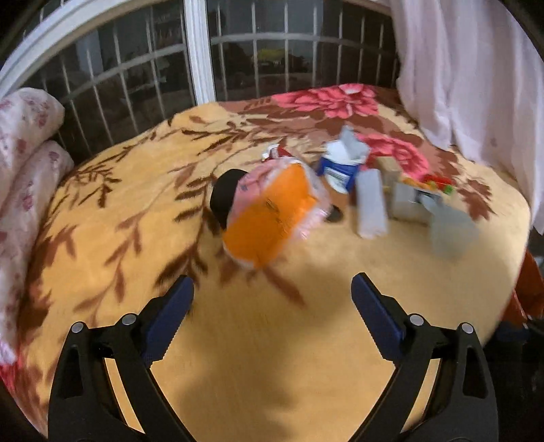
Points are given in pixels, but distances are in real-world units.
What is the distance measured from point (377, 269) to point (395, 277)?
0.021 m

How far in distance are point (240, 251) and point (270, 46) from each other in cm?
68.9

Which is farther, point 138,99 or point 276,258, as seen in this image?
point 138,99

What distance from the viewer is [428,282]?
0.162 metres

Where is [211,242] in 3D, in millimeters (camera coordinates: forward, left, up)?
(226, 69, -24)

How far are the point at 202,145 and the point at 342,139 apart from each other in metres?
0.268

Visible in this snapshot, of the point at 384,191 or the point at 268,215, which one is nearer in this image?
the point at 268,215

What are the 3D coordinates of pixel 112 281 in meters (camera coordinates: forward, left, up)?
(0.184, 0.189, -0.070)

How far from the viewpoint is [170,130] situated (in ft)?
1.398

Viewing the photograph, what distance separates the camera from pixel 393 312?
7.0cm

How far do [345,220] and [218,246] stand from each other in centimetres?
15.7

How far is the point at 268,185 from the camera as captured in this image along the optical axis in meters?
0.180

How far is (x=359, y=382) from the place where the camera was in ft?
0.360

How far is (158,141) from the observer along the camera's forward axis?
397 millimetres

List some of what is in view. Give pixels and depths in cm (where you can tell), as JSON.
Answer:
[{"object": "white wrapper", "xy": [371, 204], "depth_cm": 23.9}, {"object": "clear plastic cup", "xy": [449, 231]}, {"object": "barred window", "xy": [204, 68]}, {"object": "white curtain", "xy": [476, 85]}, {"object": "yellow flowered blanket", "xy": [272, 340], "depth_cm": 14.3}, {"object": "orange plastic bag", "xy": [269, 218], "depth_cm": 18.1}]

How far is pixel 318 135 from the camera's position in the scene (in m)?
0.402

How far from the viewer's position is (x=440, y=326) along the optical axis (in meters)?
0.126

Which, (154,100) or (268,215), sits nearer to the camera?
(268,215)
